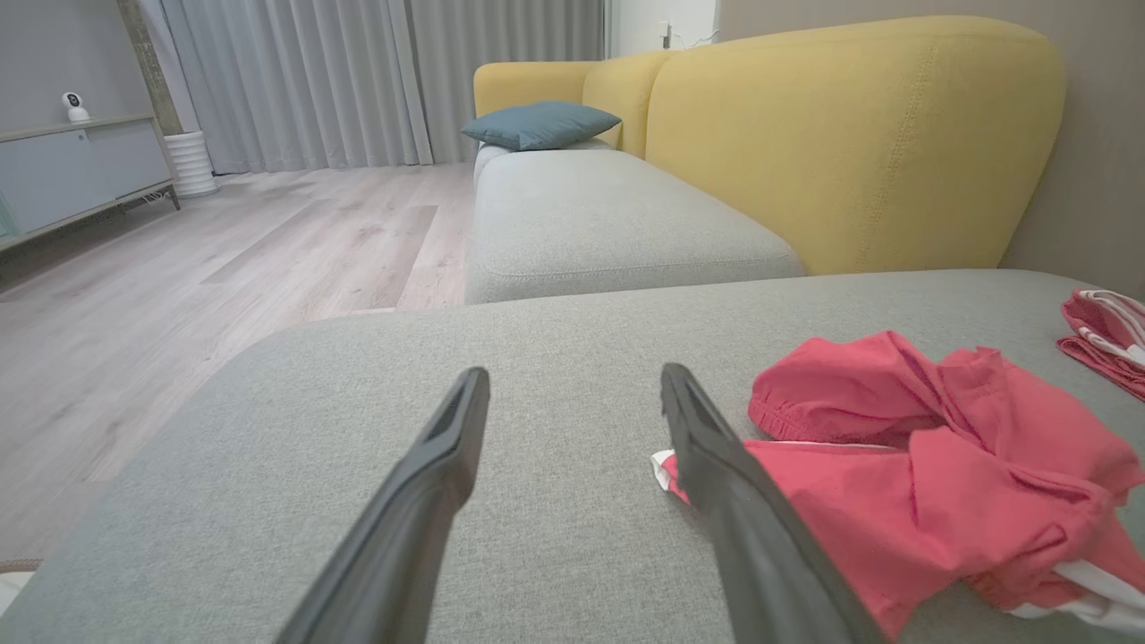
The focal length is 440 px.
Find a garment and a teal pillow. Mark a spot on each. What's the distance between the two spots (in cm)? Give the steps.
Garment: pixel (952, 472), depth ~ 18.6 cm
Teal pillow: pixel (550, 123), depth ~ 162.2 cm
Offset across the image ~ 90.6 cm
Depth offset = 162.2 - 18.6 = 143.6 cm
Straight-line distance = sqrt(offset across the image**2 + depth offset**2) = sqrt(90.6**2 + 143.6**2) = 169.8 cm
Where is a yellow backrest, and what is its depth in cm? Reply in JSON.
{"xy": [864, 131], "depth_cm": 63.1}
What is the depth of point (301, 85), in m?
3.08
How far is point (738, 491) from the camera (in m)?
0.07
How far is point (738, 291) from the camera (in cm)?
50.1
